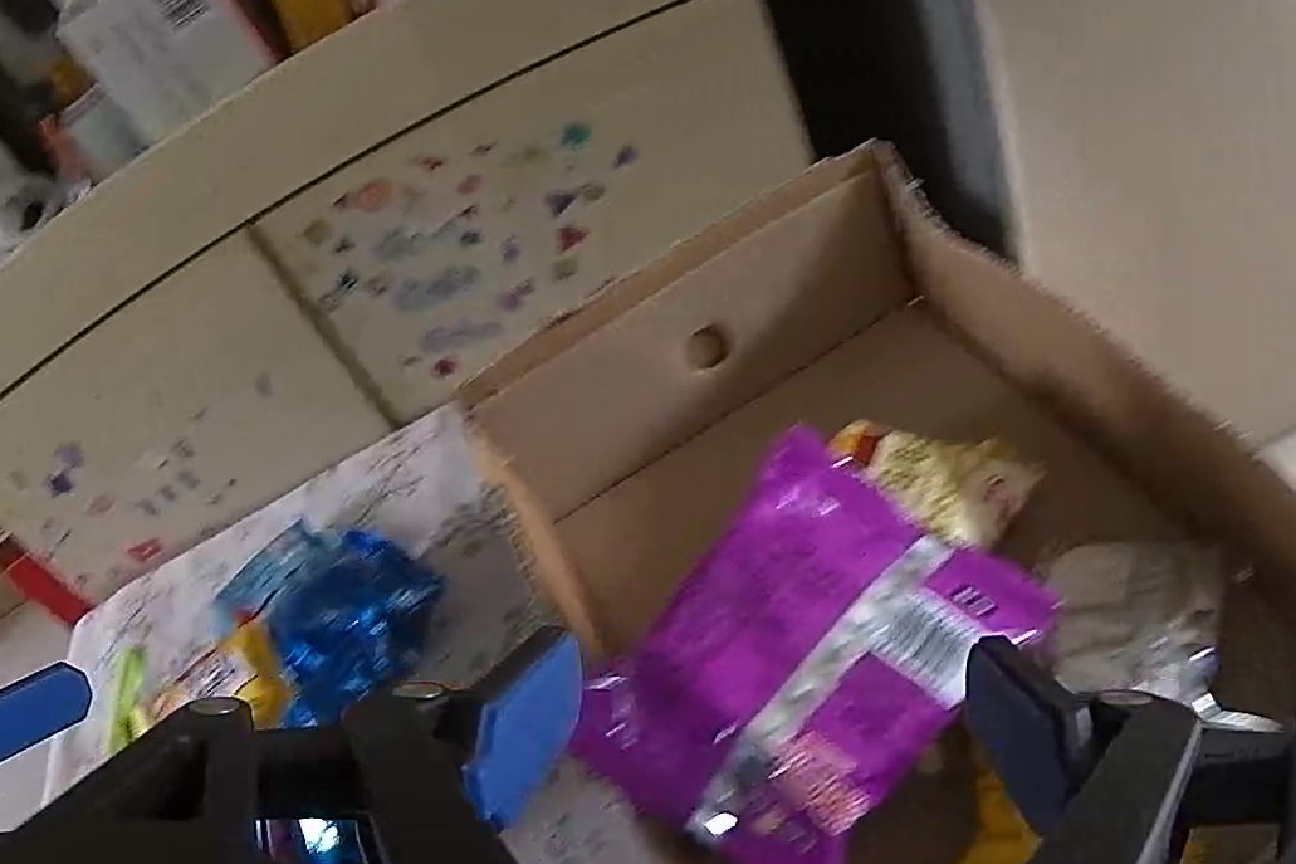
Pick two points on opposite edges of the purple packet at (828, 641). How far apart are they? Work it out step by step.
True span ~ 10.1 cm
Edge pixels: (682, 829), (918, 527)
Span in the image = sqrt((918 - 682)**2 + (829 - 527)**2) = 383 px
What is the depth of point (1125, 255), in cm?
45.7
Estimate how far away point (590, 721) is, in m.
0.230
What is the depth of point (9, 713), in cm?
18.2
